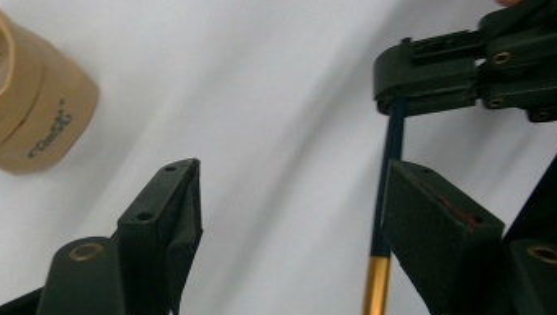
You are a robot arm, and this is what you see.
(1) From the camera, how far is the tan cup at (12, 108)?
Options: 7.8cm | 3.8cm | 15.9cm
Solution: 15.9cm
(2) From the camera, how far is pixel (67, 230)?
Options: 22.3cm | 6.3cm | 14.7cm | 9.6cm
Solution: 22.3cm
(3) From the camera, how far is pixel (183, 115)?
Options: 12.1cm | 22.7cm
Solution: 22.7cm
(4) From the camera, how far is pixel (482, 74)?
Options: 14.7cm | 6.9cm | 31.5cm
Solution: 14.7cm
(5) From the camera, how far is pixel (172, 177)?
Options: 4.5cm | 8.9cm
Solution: 8.9cm
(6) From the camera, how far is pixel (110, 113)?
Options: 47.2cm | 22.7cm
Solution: 22.7cm
